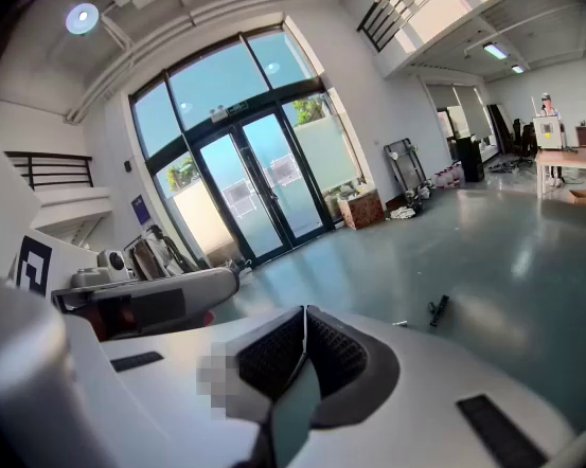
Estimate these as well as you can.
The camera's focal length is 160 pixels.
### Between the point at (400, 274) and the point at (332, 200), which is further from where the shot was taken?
the point at (332, 200)

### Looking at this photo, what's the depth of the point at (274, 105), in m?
about 2.25 m

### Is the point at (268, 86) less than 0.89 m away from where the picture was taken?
no

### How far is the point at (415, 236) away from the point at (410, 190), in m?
about 1.27 m

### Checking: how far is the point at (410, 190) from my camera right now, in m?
about 2.28 m

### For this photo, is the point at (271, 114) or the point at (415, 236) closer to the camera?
the point at (415, 236)

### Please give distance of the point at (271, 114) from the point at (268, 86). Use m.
about 0.54 m

